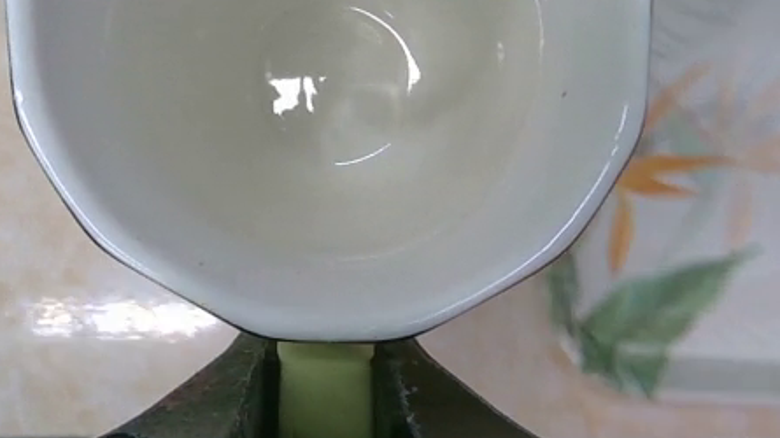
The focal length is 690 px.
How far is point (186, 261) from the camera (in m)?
0.091
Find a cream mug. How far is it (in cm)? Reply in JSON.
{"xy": [319, 6], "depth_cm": 11.4}
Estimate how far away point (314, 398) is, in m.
0.089
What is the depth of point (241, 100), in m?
0.110
